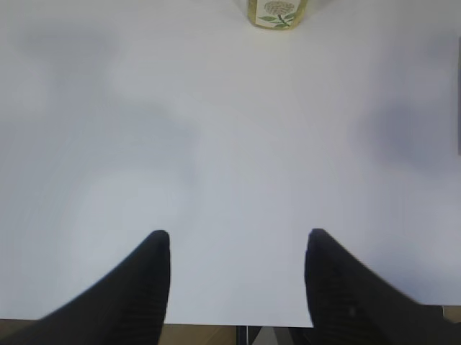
How far left/right must the TCP travel to sit in line with the bottle? Report lengths in millimeters. Tell me briefly.
Approximately 38 mm right.

Estimate how much forward motion is left before the fingertips draw even with the bottle. Report lengths in millimeters. Tell me briefly.
285 mm ahead.

